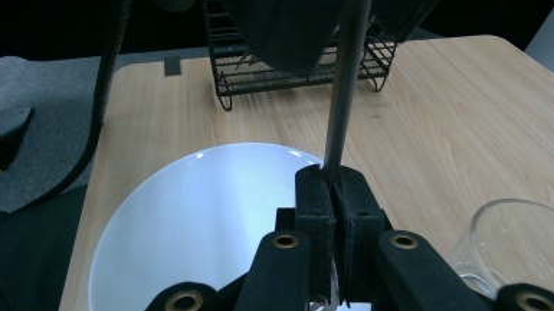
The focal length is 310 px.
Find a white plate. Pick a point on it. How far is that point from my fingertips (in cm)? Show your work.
Where the fingertips would meet: pixel (324, 189), depth: about 11.2 cm
White plate: pixel (192, 222), depth: about 25.0 cm
Forward = object depth - fingertip depth = 25.0 - 11.2 = 13.8 cm
Right of the fingertips: about -9.5 cm
Down from the fingertips: about 3.5 cm
Straight-line distance = sqrt(forward^2 + right^2 + down^2) = sqrt(13.8^2 + (-9.5)^2 + 3.5^2) = 17.1 cm
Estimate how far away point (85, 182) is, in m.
1.059
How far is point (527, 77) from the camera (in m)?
0.439
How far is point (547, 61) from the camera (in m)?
1.451
